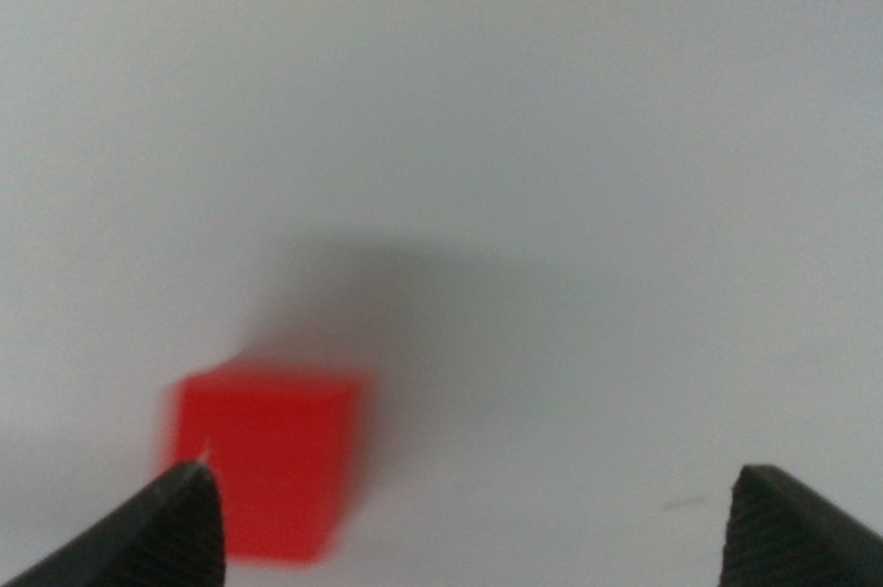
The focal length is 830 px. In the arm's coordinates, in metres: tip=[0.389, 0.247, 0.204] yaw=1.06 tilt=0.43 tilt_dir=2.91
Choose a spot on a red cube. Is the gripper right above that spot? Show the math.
Red cube: pixel (267, 417)
Spot straight below the gripper: (513, 417)
Gap right in the picture ≈ -0.069 m
Gap up in the picture ≈ 0.005 m
Picture right, in the arm's axes = (cos(yaw), sin(yaw)) = (cos(1.06), sin(1.06)) = (0.489, 0.872)
Picture up, in the arm's axes = (-sin(yaw), cos(yaw)) = (-0.872, 0.489)
Move = gap right · picture right + gap up · picture up = -0.069 · (0.489, 0.872) + 0.005 · (-0.872, 0.489) = (-0.038, -0.058) m
Target = tip + move = (0.389, 0.247) + (-0.038, -0.058) = (0.351, 0.189) m
Distance to move = √((-0.038)² + (-0.058)²) = 0.069 m
Lined up (within 0.02 m)? 0.069 ≥ 0.02, so no
